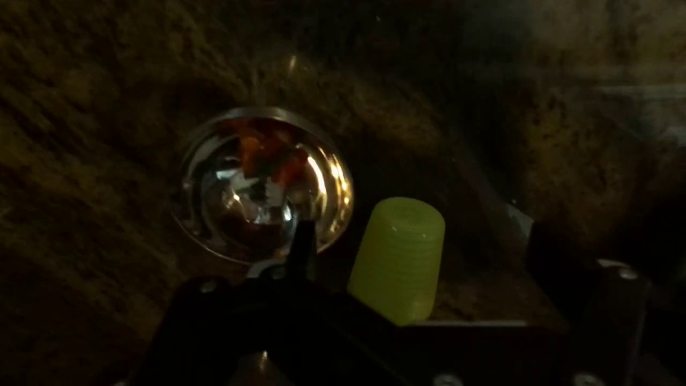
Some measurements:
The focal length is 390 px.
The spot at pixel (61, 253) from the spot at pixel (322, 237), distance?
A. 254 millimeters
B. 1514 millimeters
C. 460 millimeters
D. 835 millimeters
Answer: A
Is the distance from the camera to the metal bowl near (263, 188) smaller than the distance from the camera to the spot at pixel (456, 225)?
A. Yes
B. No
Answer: A
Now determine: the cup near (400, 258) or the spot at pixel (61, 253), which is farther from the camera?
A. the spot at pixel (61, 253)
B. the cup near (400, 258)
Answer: A
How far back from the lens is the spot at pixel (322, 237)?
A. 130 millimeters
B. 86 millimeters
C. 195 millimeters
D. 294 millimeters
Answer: D
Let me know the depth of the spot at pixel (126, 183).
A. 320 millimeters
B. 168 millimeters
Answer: A
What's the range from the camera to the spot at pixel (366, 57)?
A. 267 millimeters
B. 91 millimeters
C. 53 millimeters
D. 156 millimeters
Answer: A
